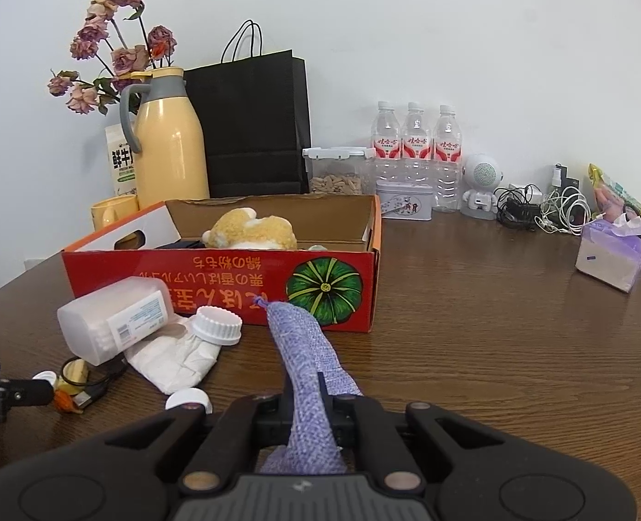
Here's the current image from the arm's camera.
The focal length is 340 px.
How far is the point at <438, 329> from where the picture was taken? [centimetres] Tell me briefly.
Looks like 27.6 cm.
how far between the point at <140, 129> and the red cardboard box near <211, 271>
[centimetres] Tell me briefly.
Straight line: 40.9 cm.
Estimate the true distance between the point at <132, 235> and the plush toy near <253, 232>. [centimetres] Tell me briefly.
Close to 21.2 cm.
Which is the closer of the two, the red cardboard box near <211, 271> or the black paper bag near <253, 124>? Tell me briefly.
Looks like the red cardboard box.
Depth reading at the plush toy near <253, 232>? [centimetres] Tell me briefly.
Approximately 32.4 cm.
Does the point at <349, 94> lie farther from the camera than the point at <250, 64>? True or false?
True.
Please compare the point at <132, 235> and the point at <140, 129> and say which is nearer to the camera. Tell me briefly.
The point at <132, 235>, I think.
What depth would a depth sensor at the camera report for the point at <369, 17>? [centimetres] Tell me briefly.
Roughly 59.6 cm.
